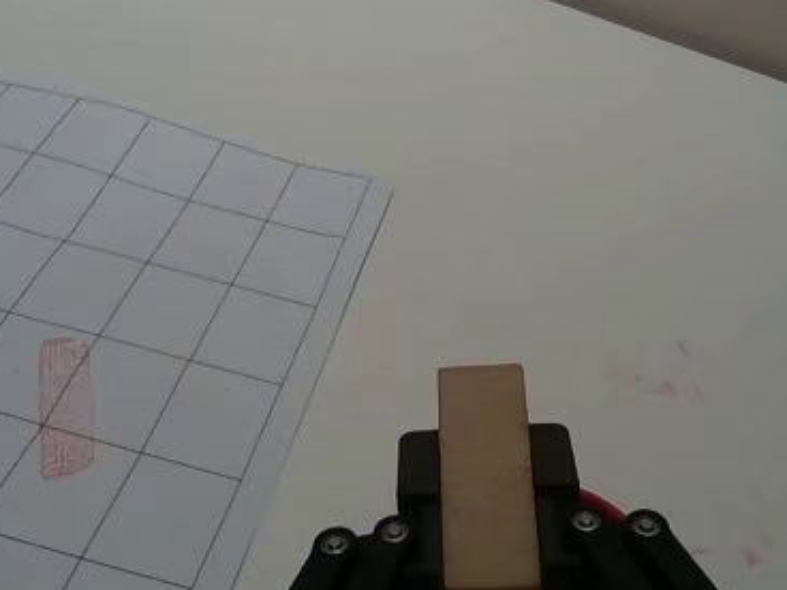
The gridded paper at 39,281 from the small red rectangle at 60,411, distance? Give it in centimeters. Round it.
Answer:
That's roughly 4 cm.
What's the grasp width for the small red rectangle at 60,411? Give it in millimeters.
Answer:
Around 14 mm across.
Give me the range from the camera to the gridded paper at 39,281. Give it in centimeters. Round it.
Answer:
Looks like 24 cm.
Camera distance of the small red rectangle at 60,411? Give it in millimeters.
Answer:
About 221 mm.
